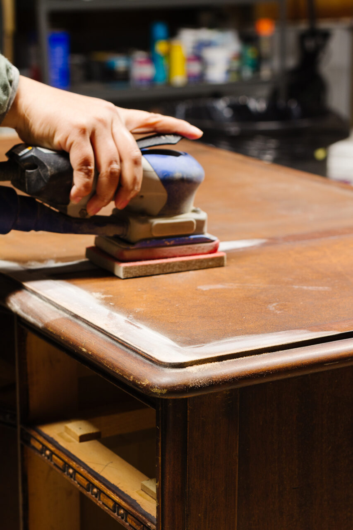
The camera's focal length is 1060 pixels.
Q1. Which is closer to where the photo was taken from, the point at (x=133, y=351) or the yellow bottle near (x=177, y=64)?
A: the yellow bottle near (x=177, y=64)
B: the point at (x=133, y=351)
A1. B

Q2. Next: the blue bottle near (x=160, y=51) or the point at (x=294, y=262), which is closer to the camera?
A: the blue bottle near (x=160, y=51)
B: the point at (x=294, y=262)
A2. B

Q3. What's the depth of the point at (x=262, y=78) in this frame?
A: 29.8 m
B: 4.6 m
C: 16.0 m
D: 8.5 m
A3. B

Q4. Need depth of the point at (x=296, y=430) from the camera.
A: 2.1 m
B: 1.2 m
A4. A

